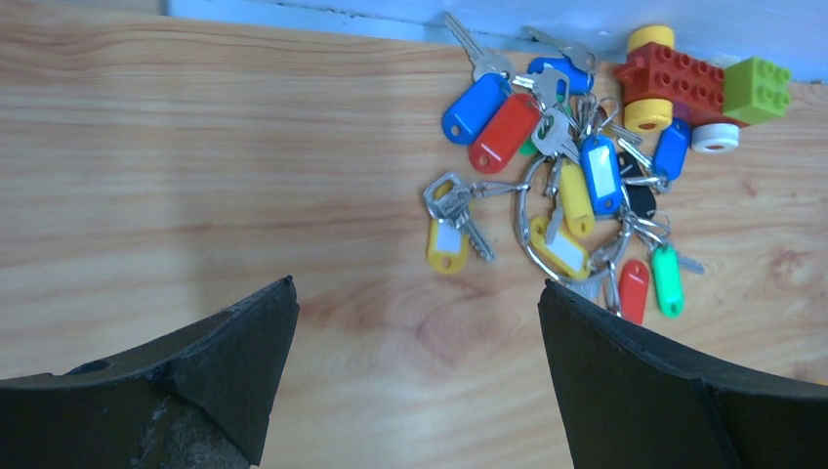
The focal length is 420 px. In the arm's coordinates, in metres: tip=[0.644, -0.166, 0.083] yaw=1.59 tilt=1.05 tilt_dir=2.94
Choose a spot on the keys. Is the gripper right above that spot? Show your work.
Keys: at (600, 176)
Spot straight below the gripper: (372, 287)
Gap right in the picture ≈ 0.133 m
Gap up in the picture ≈ 0.067 m
Picture right, in the arm's axes = (cos(yaw), sin(yaw)) = (cos(1.59), sin(1.59)) = (-0.019, 1.000)
Picture up, in the arm's axes = (-sin(yaw), cos(yaw)) = (-1.000, -0.019)
Move = gap right · picture right + gap up · picture up = 0.133 · (-0.019, 1.000) + 0.067 · (-1.000, -0.019) = (-0.070, 0.132) m
Target = tip + move = (0.644, -0.166) + (-0.070, 0.132) = (0.574, -0.034) m
Distance to move = √((-0.070)² + 0.132²) = 0.149 m
Lined up (within 0.02 m)? 0.149 ≥ 0.02, so no
